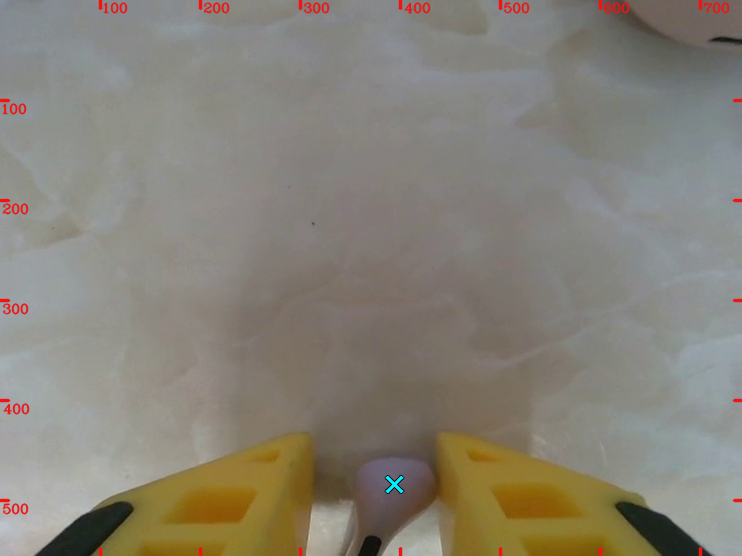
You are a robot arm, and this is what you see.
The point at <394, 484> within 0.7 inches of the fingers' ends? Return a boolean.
true
